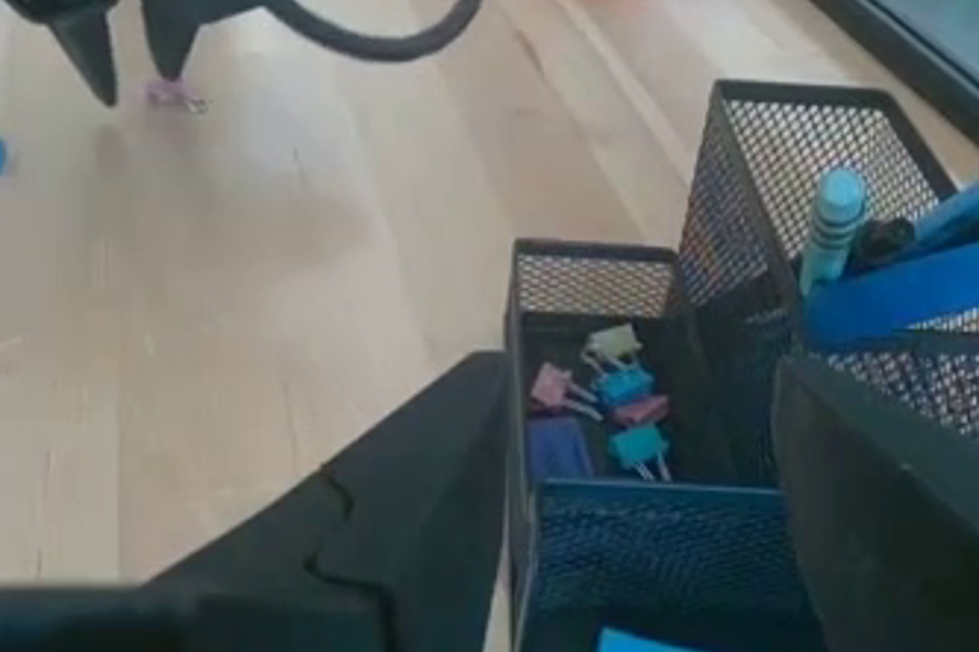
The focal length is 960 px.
By how much should the gripper move forward to bring its tips level with the organizer at (727, 359)? Answer: approximately 156 mm
Find the left/right offset of the organizer at (727, 359) relative to the tips of the gripper. Answer: right by 38 mm
